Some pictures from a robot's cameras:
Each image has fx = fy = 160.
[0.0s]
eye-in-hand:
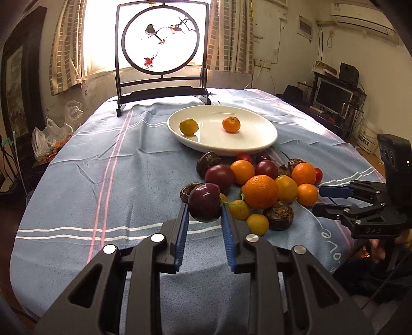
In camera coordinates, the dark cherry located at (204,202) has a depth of 11.0cm.
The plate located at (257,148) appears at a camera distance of 26.6cm.
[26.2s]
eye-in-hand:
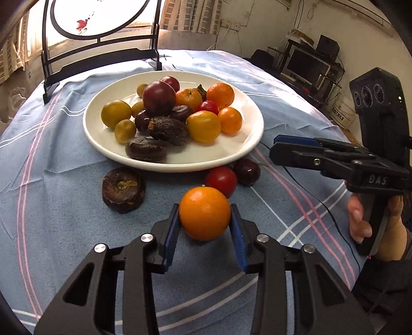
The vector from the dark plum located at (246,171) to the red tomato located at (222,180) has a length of 3.1cm.
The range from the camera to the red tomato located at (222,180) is 13.8cm.
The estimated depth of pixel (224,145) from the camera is 19.6cm.
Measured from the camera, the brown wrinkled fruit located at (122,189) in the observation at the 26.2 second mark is 12.2cm away.
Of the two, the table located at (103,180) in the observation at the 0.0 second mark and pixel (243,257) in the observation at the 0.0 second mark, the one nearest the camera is pixel (243,257) in the observation at the 0.0 second mark.
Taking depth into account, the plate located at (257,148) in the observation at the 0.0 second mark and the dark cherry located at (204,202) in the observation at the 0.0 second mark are 19.2cm apart.
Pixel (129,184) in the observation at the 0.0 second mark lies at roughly 22.6cm from the camera.
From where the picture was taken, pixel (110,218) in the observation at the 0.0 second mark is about 17.5cm away.
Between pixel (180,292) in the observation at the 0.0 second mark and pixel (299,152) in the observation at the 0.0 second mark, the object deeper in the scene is pixel (299,152) in the observation at the 0.0 second mark.
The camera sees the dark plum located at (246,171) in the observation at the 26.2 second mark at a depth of 15.3cm.
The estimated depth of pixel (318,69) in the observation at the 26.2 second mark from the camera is 92.0cm.
